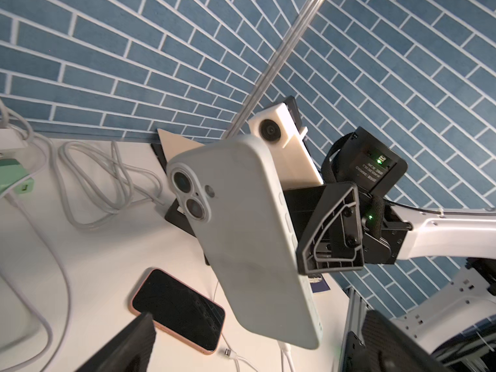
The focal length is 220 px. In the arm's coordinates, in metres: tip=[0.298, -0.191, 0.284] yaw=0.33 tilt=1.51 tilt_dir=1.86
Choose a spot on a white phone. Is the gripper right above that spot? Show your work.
White phone: at (251, 231)
Spot straight below the gripper: below the image
Gap right in the image: about -0.011 m
Gap up in the image: about 0.036 m
Image right, in the arm's axes = (cos(yaw), sin(yaw)) = (cos(0.33), sin(0.33)) = (0.946, 0.324)
Image up, in the arm's axes = (-sin(yaw), cos(yaw)) = (-0.324, 0.946)
Move = gap right * image right + gap up * image up = -0.011 * (0.946, 0.324) + 0.036 * (-0.324, 0.946) = (-0.022, 0.030) m
Target = tip + move = (0.298, -0.191) + (-0.022, 0.030) = (0.276, -0.161) m
Distance to move = sqrt((-0.022)^2 + 0.030^2) = 0.037 m
Lined up (within 0.02 m)? 0.037 >= 0.02, so no
